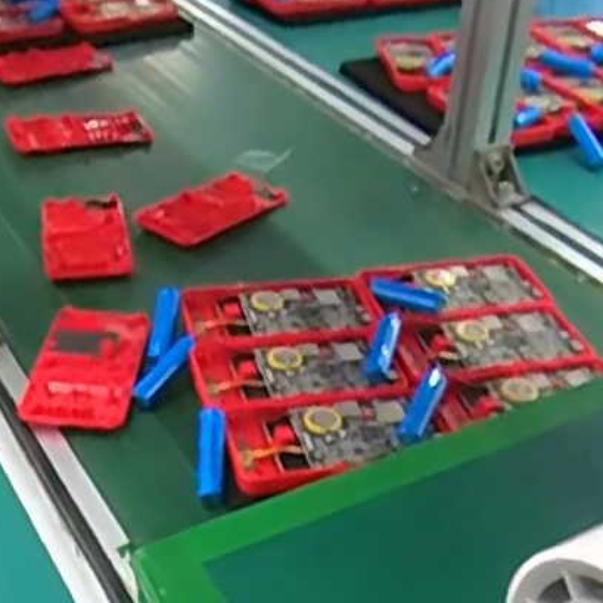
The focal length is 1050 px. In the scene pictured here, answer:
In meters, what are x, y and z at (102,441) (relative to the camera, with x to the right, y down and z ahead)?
(-0.114, 0.080, 0.591)

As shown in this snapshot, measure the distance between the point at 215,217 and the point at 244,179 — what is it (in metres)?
0.061

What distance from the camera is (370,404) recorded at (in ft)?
1.956

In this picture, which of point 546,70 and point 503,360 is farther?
point 546,70

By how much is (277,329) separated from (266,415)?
84 millimetres

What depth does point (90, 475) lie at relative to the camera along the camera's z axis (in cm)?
58.7

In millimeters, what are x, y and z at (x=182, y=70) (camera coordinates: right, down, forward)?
(-119, -229, 1052)

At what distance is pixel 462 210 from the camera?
2.812ft

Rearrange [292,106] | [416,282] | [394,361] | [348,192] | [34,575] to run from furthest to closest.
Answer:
[34,575]
[292,106]
[348,192]
[416,282]
[394,361]

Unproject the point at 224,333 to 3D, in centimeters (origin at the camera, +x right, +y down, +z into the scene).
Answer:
(-4.8, 2.0, 64.9)

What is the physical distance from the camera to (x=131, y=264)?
2.426ft

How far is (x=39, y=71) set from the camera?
1.049 m

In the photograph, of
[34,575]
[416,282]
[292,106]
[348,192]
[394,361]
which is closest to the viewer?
[394,361]

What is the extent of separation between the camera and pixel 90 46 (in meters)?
1.073

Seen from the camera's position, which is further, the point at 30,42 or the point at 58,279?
the point at 30,42

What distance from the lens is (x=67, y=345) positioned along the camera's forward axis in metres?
0.649

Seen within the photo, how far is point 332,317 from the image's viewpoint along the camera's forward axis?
0.667 m

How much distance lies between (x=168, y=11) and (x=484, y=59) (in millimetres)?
426

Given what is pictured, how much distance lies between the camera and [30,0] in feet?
3.650

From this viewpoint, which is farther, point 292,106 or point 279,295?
point 292,106

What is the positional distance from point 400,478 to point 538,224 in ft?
1.608

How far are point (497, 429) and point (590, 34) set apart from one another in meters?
0.790

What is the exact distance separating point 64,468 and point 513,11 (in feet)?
1.538
